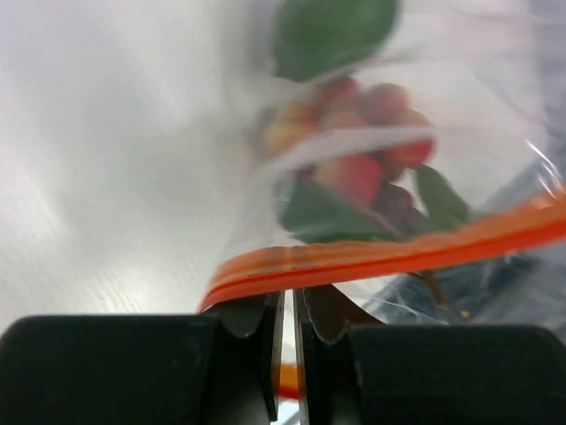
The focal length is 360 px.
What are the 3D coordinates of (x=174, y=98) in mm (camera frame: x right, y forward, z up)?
(-72, 237, 76)

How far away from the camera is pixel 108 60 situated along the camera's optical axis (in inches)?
8.51

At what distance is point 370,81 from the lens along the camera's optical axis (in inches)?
13.21

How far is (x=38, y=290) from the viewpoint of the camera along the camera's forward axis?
212 millimetres

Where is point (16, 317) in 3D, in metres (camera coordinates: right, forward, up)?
(-0.157, 0.208, -0.061)

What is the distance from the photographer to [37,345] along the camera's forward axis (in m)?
0.033

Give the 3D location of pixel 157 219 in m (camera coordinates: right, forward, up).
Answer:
(-0.084, 0.241, -0.005)

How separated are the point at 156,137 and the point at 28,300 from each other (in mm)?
124

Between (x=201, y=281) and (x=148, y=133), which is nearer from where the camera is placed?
(x=148, y=133)

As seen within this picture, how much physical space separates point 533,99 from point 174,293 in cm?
45.7

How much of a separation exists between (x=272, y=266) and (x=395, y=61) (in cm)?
30.6

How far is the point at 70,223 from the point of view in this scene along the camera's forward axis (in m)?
0.216

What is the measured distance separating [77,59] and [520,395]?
9.87 inches

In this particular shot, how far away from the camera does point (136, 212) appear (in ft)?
0.768

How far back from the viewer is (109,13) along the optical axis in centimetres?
21.3

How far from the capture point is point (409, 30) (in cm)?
34.5

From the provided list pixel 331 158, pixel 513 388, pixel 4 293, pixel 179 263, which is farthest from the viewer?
pixel 331 158

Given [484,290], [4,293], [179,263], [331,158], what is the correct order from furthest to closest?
[484,290], [331,158], [179,263], [4,293]

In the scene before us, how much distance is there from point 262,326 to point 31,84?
208 mm

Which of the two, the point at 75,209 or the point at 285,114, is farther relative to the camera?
the point at 285,114

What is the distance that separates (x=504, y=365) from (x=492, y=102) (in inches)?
18.07

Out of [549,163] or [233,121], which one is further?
[549,163]

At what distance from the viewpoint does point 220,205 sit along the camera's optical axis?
0.262m
